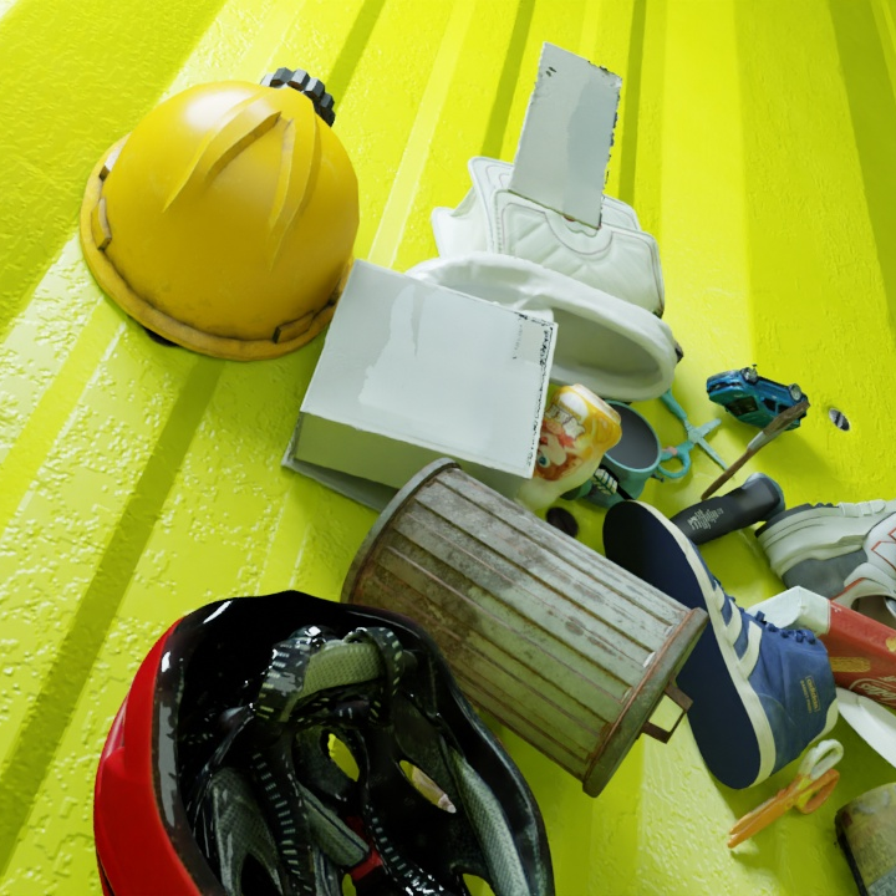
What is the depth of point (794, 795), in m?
0.835
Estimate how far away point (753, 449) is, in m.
0.981
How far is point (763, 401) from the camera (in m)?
1.114
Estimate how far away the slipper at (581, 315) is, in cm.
94.4
